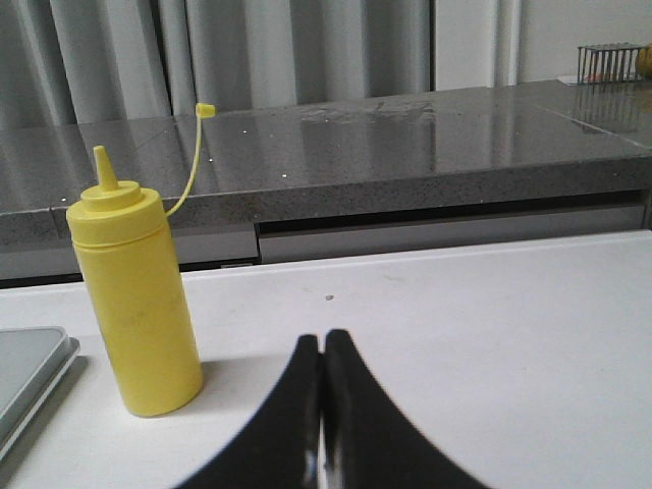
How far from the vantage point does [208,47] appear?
109.4cm

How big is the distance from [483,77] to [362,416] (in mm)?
1174

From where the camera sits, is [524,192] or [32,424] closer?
[32,424]

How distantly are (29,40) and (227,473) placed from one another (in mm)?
1273

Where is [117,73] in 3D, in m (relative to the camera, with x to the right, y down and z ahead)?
(-0.458, -0.354, 1.130)

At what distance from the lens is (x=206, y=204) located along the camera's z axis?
0.573 meters

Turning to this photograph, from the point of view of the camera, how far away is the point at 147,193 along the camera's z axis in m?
0.354

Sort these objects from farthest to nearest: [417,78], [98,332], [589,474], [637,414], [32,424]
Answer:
[417,78]
[98,332]
[32,424]
[637,414]
[589,474]

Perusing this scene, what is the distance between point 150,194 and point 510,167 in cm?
39.3

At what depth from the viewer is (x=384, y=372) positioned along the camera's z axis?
411mm

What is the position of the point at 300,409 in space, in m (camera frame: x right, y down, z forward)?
(-0.004, 0.028, 0.080)

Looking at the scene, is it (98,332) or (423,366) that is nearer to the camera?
(423,366)

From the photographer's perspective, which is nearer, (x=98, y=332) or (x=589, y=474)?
(x=589, y=474)

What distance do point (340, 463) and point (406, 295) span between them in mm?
452

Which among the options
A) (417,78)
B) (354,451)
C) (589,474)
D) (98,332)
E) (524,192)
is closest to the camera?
(354,451)

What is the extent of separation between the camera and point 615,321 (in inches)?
17.43

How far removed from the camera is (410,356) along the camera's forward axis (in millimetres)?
427

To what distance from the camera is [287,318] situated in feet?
1.635

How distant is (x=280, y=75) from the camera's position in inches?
44.77

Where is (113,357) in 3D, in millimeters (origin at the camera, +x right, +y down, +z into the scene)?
(-153, 91, 370)

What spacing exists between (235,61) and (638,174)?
0.867 m

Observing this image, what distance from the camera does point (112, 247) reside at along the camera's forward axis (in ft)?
1.081
